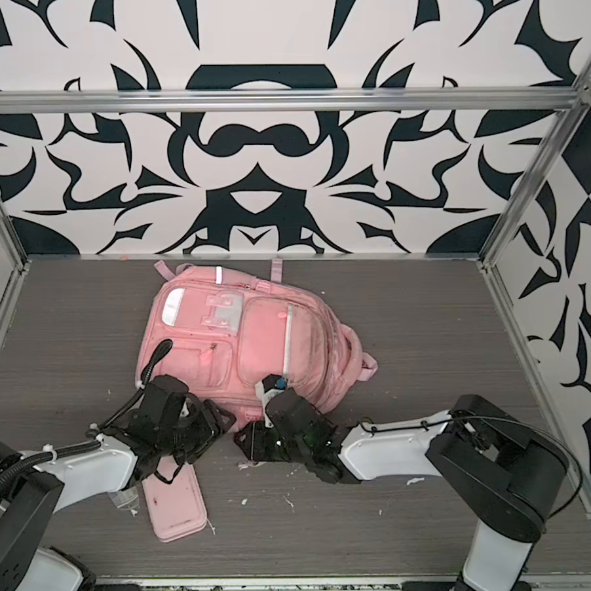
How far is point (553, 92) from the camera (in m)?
0.960
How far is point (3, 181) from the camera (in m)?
1.127
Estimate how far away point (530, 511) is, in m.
0.470
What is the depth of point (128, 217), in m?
1.193
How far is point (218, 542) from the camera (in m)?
0.821
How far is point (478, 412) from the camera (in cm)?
52.8
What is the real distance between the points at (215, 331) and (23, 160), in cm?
55.7
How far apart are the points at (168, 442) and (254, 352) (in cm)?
28.6
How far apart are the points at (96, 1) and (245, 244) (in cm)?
60.9
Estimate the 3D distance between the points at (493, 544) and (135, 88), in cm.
92.5
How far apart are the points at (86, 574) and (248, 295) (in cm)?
62.8
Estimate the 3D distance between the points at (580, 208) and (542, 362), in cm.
33.8
